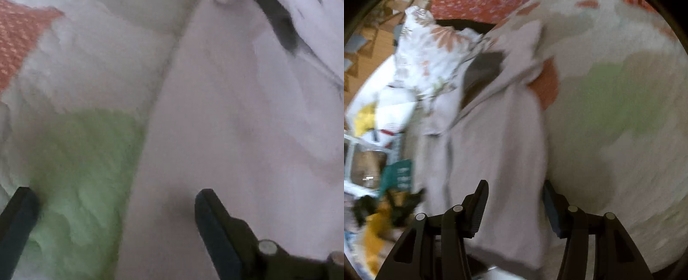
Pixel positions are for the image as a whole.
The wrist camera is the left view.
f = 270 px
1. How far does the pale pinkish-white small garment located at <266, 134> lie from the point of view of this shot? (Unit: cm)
18.2 cm
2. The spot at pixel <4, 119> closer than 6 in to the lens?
yes
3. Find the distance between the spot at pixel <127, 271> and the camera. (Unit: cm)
11.6 cm
